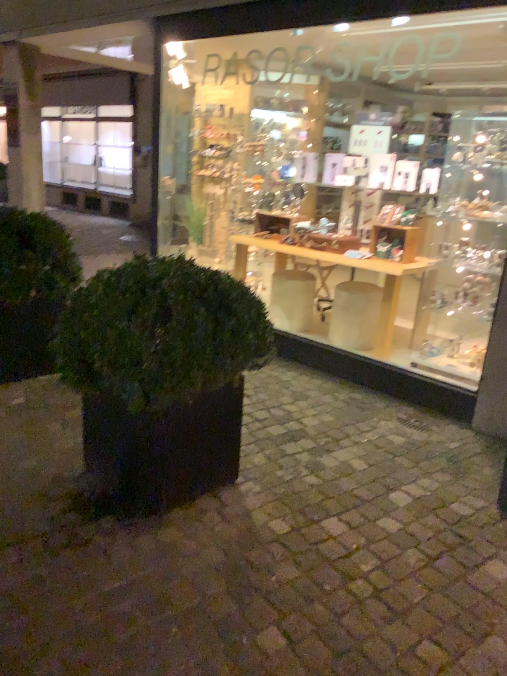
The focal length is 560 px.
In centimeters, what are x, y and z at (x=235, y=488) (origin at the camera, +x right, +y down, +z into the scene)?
(-8, 68, 241)

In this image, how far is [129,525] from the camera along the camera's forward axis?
212cm

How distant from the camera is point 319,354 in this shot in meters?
3.92

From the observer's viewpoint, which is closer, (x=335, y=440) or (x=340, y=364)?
(x=335, y=440)

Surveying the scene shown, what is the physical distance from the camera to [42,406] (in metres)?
3.04

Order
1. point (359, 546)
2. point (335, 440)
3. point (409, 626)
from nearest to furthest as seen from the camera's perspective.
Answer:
point (409, 626), point (359, 546), point (335, 440)

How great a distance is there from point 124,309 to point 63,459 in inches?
38.0

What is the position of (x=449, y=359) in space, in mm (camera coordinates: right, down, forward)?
(1450, 211, 4117)

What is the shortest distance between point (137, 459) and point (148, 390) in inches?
15.5

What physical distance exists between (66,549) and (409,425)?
192 cm

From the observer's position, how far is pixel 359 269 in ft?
14.3

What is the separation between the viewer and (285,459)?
2670 millimetres

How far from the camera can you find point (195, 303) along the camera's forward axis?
2.00 metres

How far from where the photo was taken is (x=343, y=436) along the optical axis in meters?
2.93

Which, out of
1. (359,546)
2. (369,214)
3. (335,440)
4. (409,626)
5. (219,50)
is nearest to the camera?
(409,626)

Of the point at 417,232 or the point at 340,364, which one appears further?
the point at 417,232

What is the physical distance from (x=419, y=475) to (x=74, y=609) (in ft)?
5.22

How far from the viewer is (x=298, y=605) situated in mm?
1780

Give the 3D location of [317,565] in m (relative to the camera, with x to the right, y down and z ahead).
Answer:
(0.23, 0.82, 1.96)

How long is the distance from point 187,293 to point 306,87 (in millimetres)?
2334

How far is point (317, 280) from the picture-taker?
15.6ft

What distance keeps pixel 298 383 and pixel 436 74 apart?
1972 mm

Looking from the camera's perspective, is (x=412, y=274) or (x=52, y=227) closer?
(x=52, y=227)
